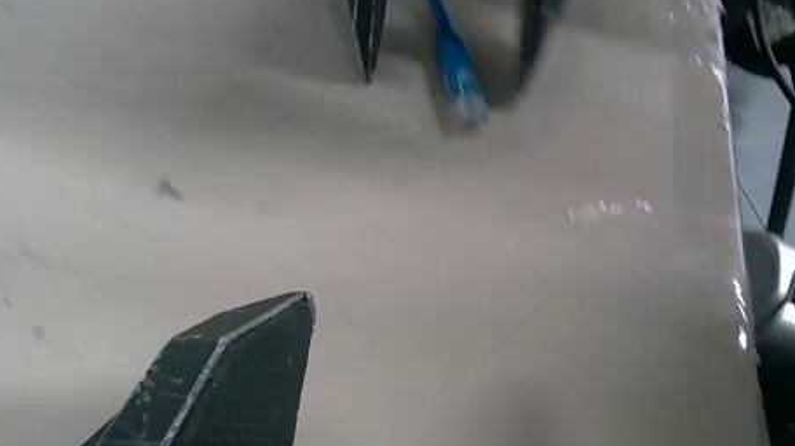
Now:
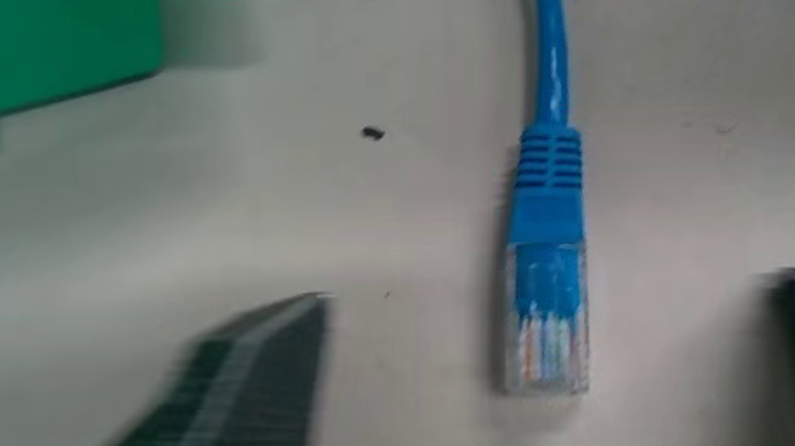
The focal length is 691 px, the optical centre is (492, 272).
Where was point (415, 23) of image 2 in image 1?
[5, 28]
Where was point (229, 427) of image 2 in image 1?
on the gripper
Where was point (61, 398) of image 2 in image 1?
out of view
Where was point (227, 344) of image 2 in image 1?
on the gripper
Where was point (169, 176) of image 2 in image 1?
out of view
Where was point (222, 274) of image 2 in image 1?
out of view
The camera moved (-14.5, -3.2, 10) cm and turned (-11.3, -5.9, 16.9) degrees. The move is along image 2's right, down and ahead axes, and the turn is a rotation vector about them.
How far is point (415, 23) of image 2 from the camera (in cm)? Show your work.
Same point in image 1: (5, 28)
Lens distortion: too large to triangulate
Depth by eye ≈ 12.1 cm
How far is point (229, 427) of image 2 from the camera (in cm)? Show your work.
Same point in image 1: it moves with the camera, so can't triangulate
Depth by eye ≈ 6.7 cm
